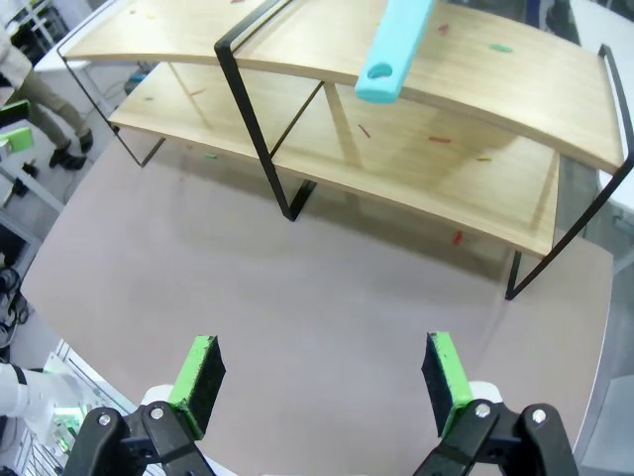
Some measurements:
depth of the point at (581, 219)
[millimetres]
291 millimeters.
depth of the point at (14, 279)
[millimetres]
1655 millimeters.
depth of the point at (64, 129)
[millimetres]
2305 millimeters.
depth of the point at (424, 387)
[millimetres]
485 millimeters.
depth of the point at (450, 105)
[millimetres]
272 millimeters.
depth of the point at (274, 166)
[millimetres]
501 millimeters.
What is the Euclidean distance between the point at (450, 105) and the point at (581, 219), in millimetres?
179 millimeters.
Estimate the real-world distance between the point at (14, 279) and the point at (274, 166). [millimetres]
2185 millimeters.
